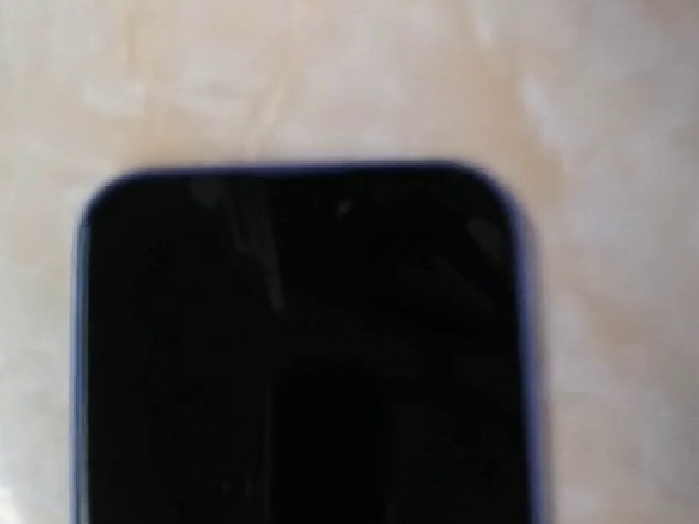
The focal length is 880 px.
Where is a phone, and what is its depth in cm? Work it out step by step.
Position in the image: (309, 437)
Edge pixels: (76, 420), (538, 420)
Apparent size = 538 - 76 = 462 px
Actual size ≈ 7.4 cm
Depth = focal length · actual size / apparent size = 880 · 7.4 / 462 = 14.1 cm
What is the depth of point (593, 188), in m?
0.150
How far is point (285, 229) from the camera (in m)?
0.140
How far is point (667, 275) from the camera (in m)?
0.147
